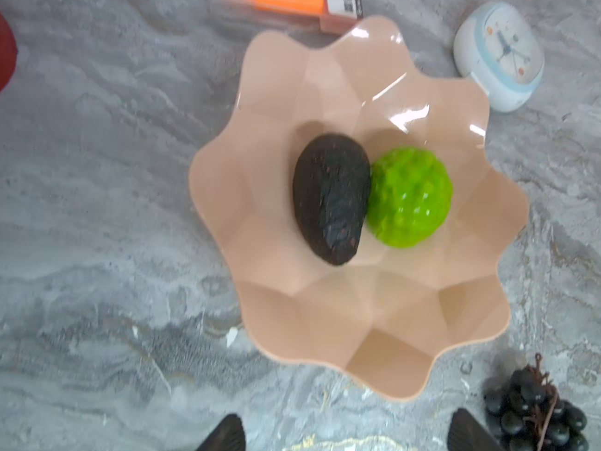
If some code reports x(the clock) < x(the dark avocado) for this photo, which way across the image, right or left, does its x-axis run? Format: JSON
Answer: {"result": "left"}
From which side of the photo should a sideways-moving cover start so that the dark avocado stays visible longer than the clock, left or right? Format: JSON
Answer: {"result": "right"}
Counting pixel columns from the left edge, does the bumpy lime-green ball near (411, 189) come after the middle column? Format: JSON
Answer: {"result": "yes"}
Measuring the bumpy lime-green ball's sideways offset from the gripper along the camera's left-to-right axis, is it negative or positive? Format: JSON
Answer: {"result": "positive"}
